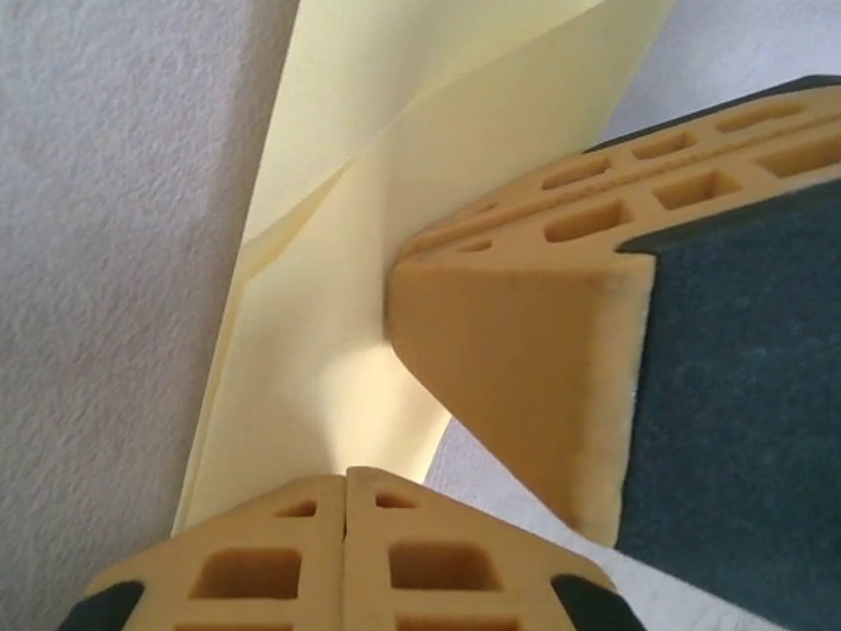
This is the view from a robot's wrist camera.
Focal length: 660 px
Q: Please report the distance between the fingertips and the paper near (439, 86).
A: The separation between the fingertips and the paper near (439, 86) measures 6.2 cm.
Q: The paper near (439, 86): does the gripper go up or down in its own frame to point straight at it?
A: To aim directly at the paper near (439, 86), the end effector must shift, in its own frame, up.
